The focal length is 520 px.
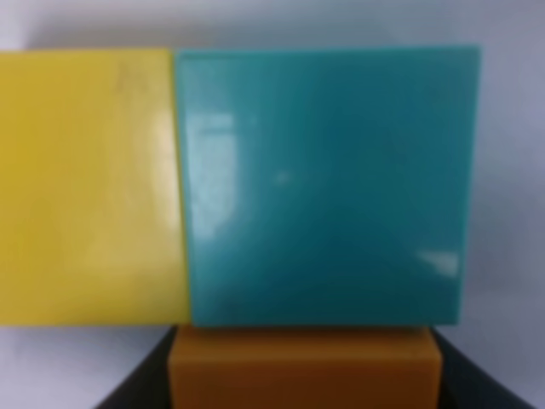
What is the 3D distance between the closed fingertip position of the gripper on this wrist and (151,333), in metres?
0.041

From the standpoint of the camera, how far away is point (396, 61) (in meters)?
0.076

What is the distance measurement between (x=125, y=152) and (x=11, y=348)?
88 millimetres

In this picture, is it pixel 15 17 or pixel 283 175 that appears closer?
pixel 283 175

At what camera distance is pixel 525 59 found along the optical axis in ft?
0.396

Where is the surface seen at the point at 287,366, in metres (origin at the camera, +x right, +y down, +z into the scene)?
(0.002, 0.027, 0.087)

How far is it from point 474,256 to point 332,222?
0.064m

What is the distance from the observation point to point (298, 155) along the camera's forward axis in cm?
8.0

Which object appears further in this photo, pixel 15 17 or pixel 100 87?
pixel 15 17

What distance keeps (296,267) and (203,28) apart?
0.209 ft

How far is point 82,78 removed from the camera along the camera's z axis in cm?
8.3

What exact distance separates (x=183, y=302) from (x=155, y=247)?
0.42 inches

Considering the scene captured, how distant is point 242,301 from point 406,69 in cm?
4.4

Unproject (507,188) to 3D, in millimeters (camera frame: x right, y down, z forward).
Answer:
(56, -4, 126)

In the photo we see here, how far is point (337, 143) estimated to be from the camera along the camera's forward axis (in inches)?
3.12

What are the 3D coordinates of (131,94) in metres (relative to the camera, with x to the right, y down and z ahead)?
(-0.023, -0.018, 0.083)

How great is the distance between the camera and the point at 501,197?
12.6 cm

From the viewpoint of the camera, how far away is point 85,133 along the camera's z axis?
85mm

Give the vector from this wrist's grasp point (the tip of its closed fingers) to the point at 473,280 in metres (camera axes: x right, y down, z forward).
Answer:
(0.048, -0.011, 0.012)

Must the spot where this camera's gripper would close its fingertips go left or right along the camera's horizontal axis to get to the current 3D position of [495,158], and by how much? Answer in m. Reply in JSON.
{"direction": "right", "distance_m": 0.050}

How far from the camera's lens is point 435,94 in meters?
0.077

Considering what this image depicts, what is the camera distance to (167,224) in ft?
0.284

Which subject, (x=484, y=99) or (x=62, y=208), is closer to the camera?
(x=62, y=208)
